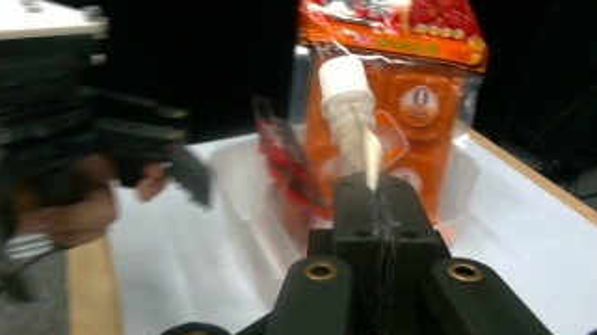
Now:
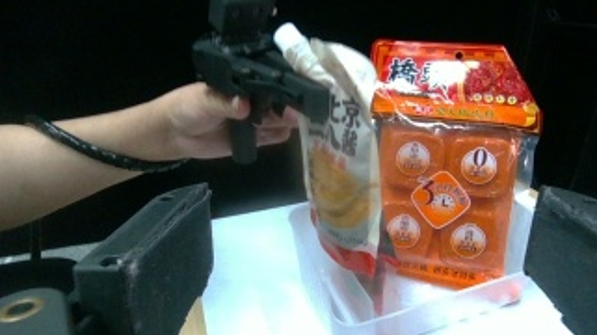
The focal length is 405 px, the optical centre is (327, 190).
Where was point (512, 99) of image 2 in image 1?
[459, 33]
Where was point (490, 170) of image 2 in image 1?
[430, 111]
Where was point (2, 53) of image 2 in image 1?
out of view
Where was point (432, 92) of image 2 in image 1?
[373, 19]
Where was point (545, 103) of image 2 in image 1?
[492, 38]
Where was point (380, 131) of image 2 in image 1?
[313, 62]
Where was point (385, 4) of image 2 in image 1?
out of view
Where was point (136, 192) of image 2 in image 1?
hidden
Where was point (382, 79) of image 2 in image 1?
[317, 0]
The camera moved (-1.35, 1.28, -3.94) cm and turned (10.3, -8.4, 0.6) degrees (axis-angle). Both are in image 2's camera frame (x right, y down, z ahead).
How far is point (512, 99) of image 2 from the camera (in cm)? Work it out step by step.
Match in image 1: (459, 33)
Lens distortion: small
Corrected for the turn = (459, 33) rotated by (-10.3, 8.4, -0.6) degrees = (518, 104)
Parallax in x = 518 - 512 = 6 px, too small to triangulate
Depth by eye ~ 41.8 cm
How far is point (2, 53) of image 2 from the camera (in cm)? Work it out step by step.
Match in image 1: out of view, so can't triangulate
Depth by eye ~ 91.7 cm
